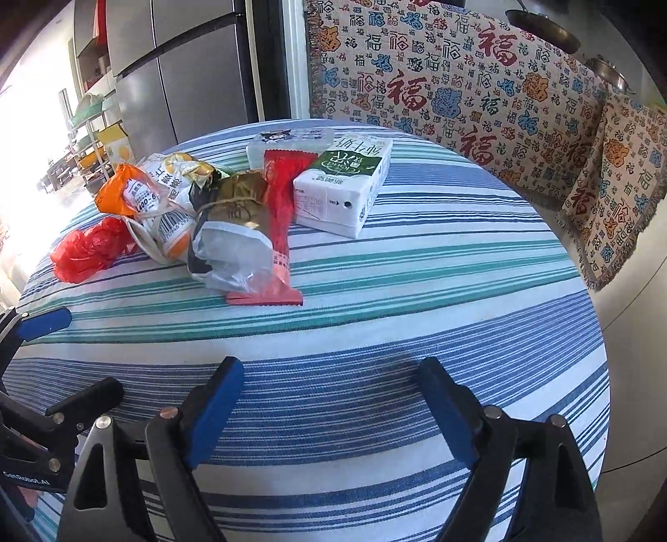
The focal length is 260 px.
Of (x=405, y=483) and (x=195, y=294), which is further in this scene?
(x=195, y=294)

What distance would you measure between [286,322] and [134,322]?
0.347 ft

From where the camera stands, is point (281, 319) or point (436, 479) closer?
point (436, 479)

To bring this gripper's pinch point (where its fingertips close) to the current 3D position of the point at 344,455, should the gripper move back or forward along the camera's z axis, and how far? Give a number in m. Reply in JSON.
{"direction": "back", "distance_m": 0.037}

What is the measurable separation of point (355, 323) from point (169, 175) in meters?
0.18

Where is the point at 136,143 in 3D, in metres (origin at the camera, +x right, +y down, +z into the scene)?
(-0.992, -0.743, 0.880)

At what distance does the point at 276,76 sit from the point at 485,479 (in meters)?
0.86

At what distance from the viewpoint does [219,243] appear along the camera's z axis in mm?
114

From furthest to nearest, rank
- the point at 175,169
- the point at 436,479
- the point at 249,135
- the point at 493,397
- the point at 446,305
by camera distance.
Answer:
the point at 249,135
the point at 175,169
the point at 446,305
the point at 493,397
the point at 436,479

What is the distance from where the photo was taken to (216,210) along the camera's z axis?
0.398 feet

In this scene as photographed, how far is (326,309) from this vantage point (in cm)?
13.8

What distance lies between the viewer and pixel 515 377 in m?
0.11

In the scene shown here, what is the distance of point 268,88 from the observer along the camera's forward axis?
0.59 meters

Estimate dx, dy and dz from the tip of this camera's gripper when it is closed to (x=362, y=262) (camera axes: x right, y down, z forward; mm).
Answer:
(20, -52, 30)

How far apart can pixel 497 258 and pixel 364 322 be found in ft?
0.39

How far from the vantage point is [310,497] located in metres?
0.08

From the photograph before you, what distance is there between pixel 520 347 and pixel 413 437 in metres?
0.09

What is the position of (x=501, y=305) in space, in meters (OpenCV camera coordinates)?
(0.110, 0.011, 0.137)

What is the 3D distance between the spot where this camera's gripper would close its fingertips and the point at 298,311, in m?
0.03

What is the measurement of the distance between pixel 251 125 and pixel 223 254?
37.4cm

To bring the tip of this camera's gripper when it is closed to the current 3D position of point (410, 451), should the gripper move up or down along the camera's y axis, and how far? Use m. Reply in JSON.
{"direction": "down", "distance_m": 0.035}

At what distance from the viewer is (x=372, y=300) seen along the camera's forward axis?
14.1 centimetres

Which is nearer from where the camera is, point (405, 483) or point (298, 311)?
point (405, 483)

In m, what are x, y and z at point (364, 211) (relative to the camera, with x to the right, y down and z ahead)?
(0.024, -0.051, 0.167)

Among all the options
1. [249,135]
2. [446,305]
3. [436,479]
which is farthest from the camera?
[249,135]

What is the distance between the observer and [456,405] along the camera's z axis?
74 mm

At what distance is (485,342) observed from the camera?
0.12m
